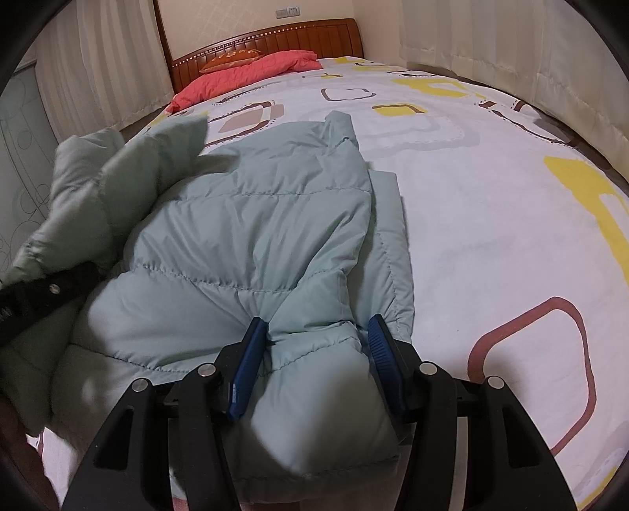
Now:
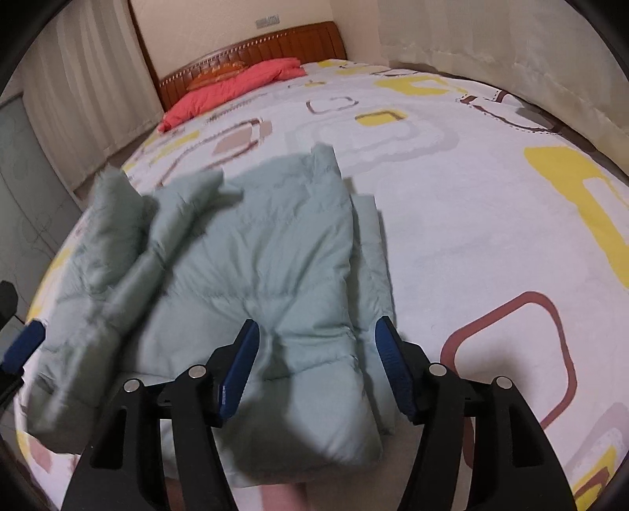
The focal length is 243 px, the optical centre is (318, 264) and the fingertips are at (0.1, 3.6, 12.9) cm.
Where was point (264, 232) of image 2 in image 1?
[264, 207]
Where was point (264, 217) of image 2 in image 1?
[265, 189]
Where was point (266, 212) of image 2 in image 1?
[268, 183]
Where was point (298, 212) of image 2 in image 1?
[307, 186]
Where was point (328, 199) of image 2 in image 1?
[344, 175]
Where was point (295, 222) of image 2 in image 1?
[302, 199]
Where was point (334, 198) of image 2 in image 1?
[350, 175]
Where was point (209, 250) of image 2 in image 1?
[197, 222]
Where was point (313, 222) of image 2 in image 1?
[324, 201]
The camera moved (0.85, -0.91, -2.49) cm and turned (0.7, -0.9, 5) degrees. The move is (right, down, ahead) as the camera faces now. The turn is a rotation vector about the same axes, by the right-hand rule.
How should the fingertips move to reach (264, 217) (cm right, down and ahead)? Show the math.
In image 1: (265, 189)
Lens distortion: too large to triangulate
Estimated depth ≈ 16.7 cm
Right of the camera ≈ -3.9 cm
Down from the camera ≈ -3.3 cm
From the fingertips = (right, down, depth) - fingertips = (-3.9, -3.3, 16.7) - (0.1, 3.6, 12.9) = (-4.0, -6.9, 3.8) cm
Between the fingers? no
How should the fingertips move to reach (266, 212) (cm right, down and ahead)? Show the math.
In image 1: (268, 183)
Lens distortion: too large to triangulate
Estimated depth ≈ 17.0 cm
Right of the camera ≈ -3.8 cm
Down from the camera ≈ -3.8 cm
From the fingertips = (right, down, depth) - fingertips = (-3.8, -3.8, 17.0) - (0.1, 3.6, 12.9) = (-3.9, -7.4, 4.1) cm
Between the fingers? no
